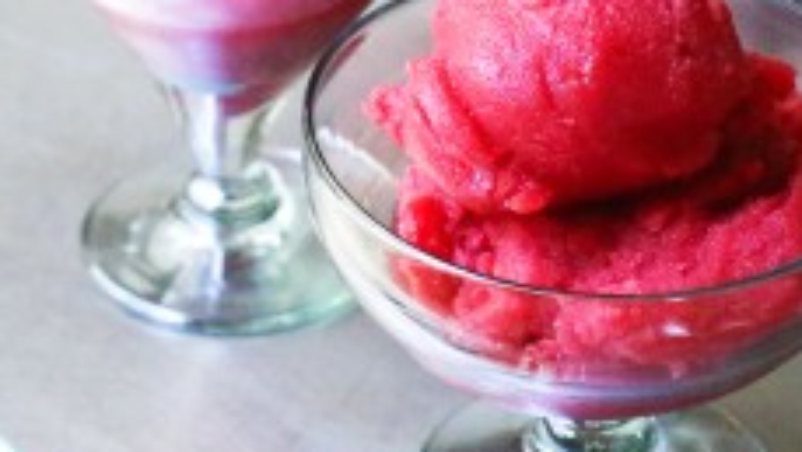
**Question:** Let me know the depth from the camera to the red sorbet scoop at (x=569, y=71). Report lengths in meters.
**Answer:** 0.725

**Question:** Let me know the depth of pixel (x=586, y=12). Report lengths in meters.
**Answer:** 0.728

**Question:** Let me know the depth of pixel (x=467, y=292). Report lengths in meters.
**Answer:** 0.724

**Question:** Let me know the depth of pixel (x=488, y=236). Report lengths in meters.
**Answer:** 0.742

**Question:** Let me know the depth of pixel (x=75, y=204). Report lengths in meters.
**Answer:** 0.875

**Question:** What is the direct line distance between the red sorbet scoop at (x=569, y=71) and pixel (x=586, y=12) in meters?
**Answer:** 0.012

